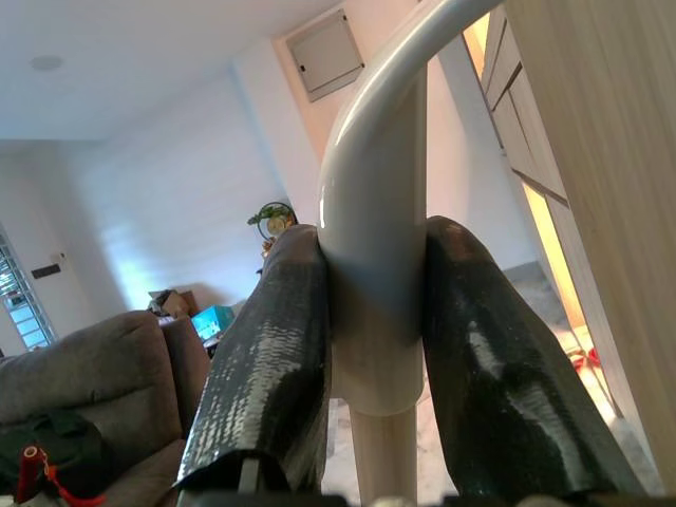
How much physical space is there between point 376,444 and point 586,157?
0.905m

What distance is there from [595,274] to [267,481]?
0.978 meters

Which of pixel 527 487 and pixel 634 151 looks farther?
pixel 634 151

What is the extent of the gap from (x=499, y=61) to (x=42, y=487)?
154.9 cm

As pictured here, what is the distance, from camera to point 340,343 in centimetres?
9.0

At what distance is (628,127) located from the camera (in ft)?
2.669

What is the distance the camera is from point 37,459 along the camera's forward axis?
0.899 metres

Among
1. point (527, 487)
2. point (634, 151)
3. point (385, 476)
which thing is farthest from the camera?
point (634, 151)

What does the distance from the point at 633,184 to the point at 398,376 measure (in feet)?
3.070

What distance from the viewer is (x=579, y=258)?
3.240 feet

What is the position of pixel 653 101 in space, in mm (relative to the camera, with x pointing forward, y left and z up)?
(795, -590, 265)

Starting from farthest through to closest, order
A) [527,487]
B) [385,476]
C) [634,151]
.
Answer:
[634,151] → [385,476] → [527,487]

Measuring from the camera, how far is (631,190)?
2.725 ft

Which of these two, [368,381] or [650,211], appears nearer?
[368,381]

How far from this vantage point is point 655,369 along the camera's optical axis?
35.04 inches

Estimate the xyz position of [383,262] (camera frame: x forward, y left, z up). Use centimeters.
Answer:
(7.7, -0.9, -0.3)

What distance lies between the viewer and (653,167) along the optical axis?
81.2 cm

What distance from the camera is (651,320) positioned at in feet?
2.852

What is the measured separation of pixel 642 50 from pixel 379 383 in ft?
3.165

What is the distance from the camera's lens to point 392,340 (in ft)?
0.287

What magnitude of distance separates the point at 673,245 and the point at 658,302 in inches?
4.69

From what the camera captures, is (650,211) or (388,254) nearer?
(388,254)

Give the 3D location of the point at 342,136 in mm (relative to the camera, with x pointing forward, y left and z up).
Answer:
(70, -1, 18)
